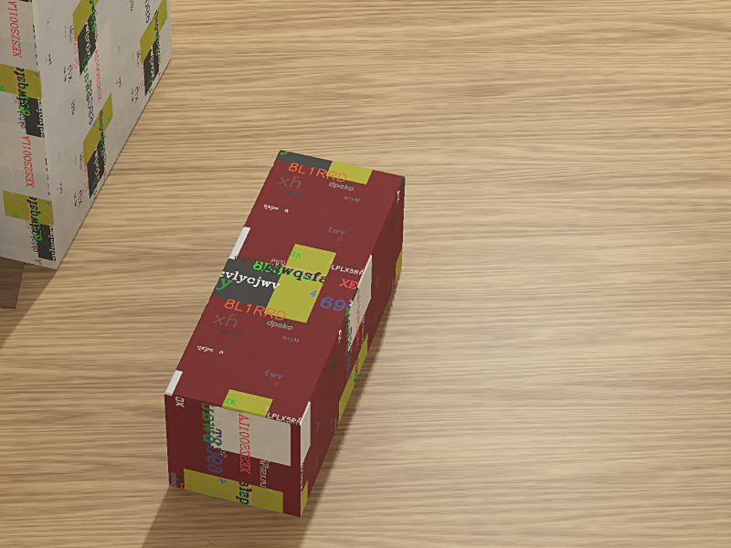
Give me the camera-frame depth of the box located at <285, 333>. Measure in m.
Close to 1.37 metres.
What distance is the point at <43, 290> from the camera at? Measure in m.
Somewhere near 1.49 metres.
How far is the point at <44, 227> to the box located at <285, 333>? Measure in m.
It's about 0.19 metres.
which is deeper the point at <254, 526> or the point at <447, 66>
My answer is the point at <447, 66>.
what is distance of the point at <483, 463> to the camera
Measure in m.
Estimated at 1.40 metres.
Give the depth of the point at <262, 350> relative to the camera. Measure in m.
It's 1.36 metres away.
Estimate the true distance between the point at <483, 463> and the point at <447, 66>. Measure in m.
Approximately 0.32 metres.
